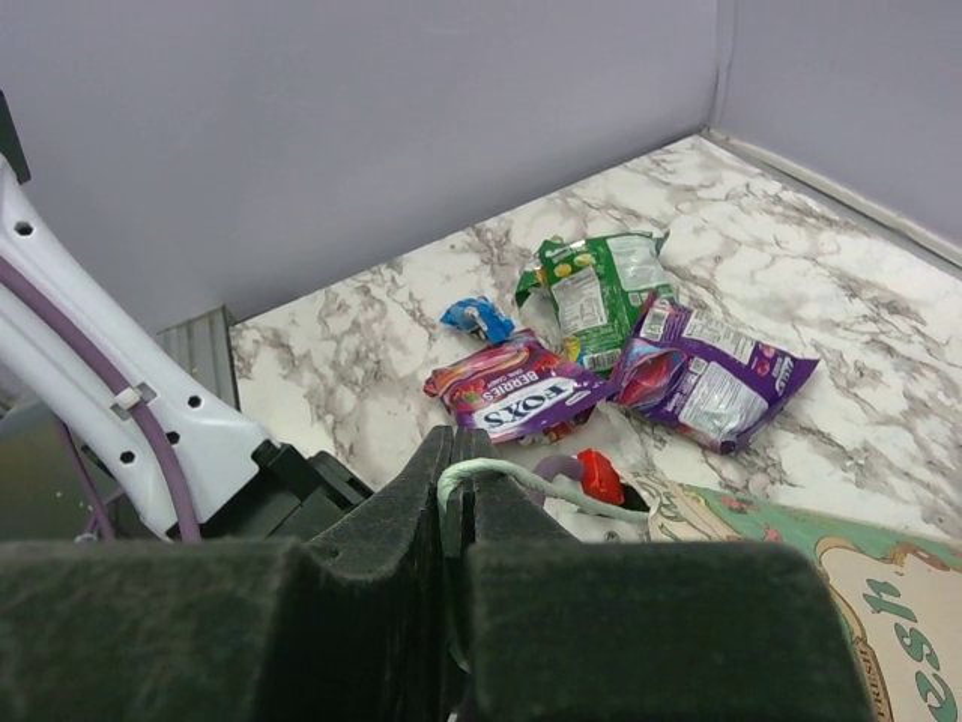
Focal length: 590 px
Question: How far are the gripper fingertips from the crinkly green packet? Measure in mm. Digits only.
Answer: 440

